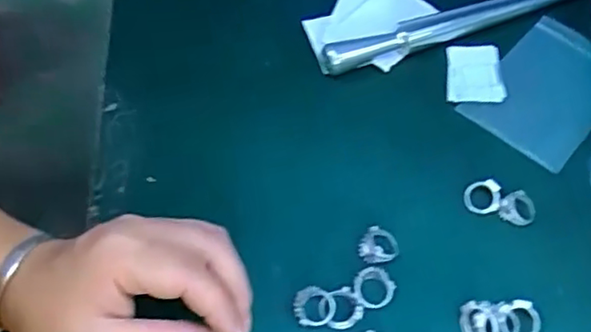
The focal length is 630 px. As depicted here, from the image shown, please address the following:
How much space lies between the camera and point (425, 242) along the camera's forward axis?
37.5 centimetres

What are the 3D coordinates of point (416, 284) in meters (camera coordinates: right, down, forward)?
(0.069, 0.068, 0.358)

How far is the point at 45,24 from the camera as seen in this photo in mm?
1687

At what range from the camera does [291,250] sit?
1.242ft

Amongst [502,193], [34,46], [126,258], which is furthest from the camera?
[34,46]

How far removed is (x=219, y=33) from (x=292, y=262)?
0.19m

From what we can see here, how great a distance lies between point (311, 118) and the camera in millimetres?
431

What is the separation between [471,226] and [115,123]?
24.0 cm

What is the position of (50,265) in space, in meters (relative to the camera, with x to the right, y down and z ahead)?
(-0.117, 0.047, 0.307)

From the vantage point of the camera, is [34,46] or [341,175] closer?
[341,175]

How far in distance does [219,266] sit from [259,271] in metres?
0.07

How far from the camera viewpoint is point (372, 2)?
0.47m

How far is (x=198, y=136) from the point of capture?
1.399 ft

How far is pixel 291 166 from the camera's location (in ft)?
1.35

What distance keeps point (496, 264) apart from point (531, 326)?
1.61 inches

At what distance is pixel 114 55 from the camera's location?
1.463ft

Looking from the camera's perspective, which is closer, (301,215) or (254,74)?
(301,215)

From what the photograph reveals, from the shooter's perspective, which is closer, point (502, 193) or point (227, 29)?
point (502, 193)

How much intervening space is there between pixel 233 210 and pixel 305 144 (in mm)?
66

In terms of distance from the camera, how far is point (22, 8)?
1.71 meters

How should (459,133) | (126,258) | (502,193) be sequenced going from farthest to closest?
1. (459,133)
2. (502,193)
3. (126,258)

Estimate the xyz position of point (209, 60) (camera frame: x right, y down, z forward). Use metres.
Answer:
(-0.061, -0.075, 0.454)

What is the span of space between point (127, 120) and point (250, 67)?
0.09 m
